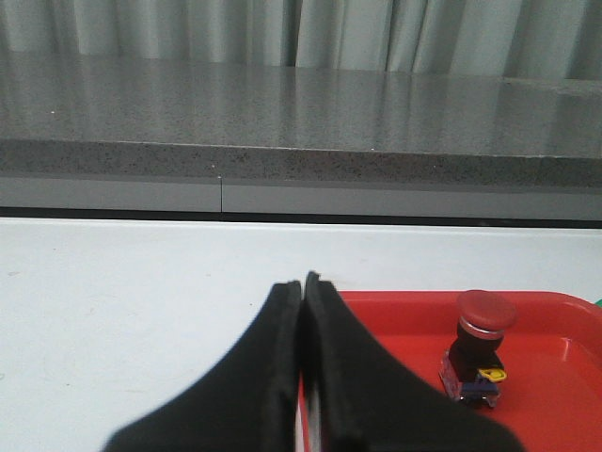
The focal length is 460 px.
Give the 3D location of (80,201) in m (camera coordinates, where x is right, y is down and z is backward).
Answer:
(-0.265, -0.004, -0.555)

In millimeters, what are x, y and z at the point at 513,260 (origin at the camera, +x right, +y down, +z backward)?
(233, 61, -512)

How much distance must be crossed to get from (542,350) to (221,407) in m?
0.395

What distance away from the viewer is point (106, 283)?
0.441 m

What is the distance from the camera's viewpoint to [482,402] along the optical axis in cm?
32.8

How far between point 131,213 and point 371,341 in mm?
529

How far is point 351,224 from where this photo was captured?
22.69 inches

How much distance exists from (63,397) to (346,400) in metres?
0.326

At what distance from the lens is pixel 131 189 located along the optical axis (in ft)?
1.802

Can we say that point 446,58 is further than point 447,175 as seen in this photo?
Yes

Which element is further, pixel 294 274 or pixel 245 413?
pixel 294 274

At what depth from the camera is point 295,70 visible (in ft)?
3.266

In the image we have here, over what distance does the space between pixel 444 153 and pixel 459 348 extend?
11.00 inches

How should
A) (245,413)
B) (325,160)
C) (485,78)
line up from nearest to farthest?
(245,413)
(325,160)
(485,78)

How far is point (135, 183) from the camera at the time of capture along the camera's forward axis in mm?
545

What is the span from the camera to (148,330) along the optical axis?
1.265 ft

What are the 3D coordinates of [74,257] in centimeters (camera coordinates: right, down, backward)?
(-23.4, 5.4, -48.0)

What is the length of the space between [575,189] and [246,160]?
407mm

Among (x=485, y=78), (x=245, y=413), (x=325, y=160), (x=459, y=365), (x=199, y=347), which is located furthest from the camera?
(x=485, y=78)

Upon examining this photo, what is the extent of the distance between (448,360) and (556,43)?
35.83 inches

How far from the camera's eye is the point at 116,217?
56.5 cm

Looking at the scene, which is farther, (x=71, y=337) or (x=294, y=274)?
(x=294, y=274)

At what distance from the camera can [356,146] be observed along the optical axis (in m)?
0.547
